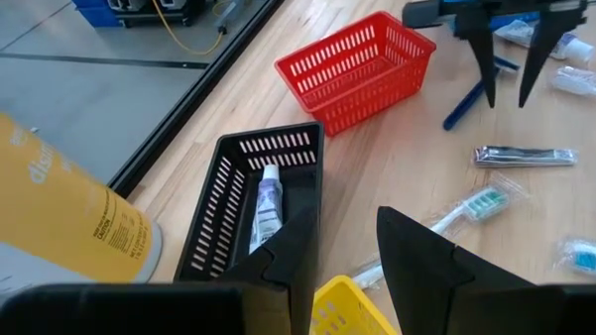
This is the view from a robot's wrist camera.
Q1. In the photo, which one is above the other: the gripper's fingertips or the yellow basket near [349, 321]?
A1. the gripper's fingertips

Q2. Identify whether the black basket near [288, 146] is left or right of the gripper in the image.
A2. left

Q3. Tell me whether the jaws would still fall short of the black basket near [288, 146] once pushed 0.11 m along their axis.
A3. yes

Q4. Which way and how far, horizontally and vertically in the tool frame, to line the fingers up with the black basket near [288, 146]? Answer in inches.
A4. left: 1.7 in, down: 1.4 in

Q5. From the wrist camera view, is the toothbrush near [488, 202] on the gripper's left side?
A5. no

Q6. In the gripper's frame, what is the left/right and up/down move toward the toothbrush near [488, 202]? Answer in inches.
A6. right: 4.9 in, down: 2.3 in

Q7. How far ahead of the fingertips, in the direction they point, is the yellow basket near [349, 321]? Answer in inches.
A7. about 2.9 in

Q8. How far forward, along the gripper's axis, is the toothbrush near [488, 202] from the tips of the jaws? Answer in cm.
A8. about 13.7 cm

